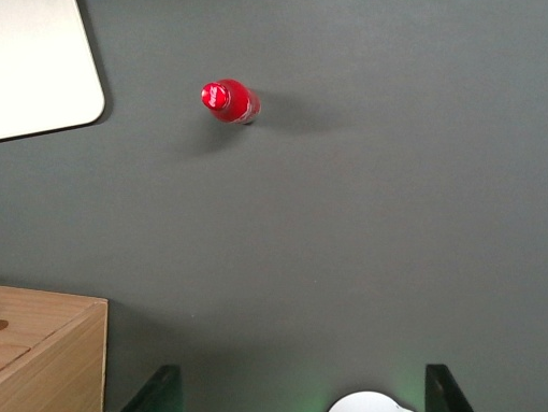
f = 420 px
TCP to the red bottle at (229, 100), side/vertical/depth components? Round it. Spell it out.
left ten centimetres, up sixteen centimetres, forward thirty-three centimetres
